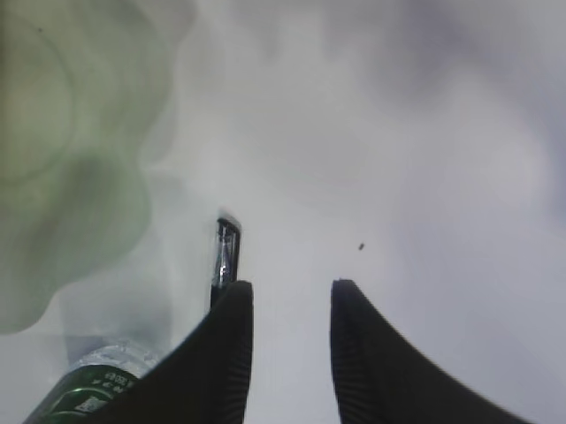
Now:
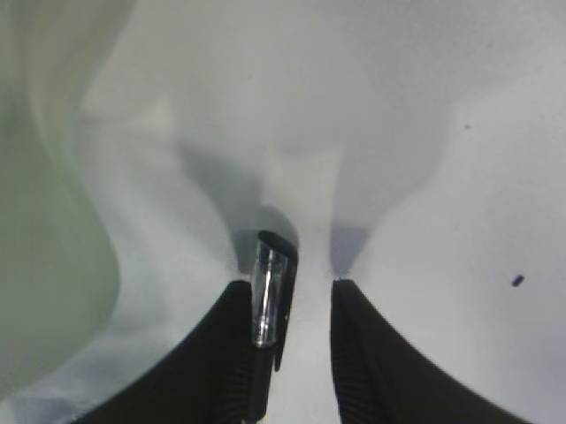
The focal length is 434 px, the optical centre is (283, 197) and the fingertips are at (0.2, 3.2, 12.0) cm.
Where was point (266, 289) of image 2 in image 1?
[222, 250]
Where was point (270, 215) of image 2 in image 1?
[223, 210]
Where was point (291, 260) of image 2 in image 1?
[237, 234]
